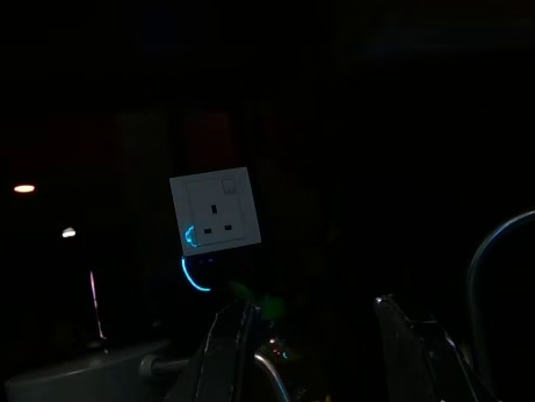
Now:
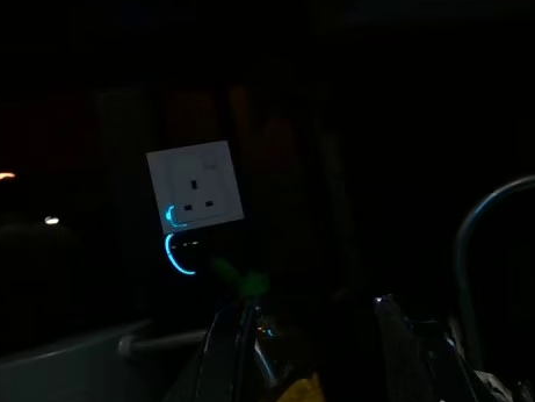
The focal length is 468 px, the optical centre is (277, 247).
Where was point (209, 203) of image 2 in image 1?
[228, 227]
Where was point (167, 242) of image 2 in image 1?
[184, 259]
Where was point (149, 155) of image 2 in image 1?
[172, 179]
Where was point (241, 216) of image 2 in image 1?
[259, 240]
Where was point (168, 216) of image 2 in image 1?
[189, 239]
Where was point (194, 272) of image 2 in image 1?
[209, 289]
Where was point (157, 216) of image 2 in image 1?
[177, 238]
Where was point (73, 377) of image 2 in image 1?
[96, 394]
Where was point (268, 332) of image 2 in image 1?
[283, 355]
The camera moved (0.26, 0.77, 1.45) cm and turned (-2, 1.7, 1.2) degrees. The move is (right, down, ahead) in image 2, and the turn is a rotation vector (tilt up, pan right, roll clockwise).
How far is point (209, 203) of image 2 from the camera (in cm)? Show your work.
In image 1: (228, 227)
Lens distortion: small
Without the rotation = (228, 227) rotated by (2, -1.7, -1.2) degrees = (213, 212)
Parallax in y = 212 - 203 = 9 px, too small to triangulate
Estimated depth: about 48.5 cm
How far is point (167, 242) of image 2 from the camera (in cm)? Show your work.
In image 1: (184, 259)
Lens distortion: small
Without the rotation = (184, 259) rotated by (2, -1.7, -1.2) degrees = (170, 245)
Parallax in x = 170 - 167 = 3 px, too small to triangulate
Estimated depth: about 47.4 cm
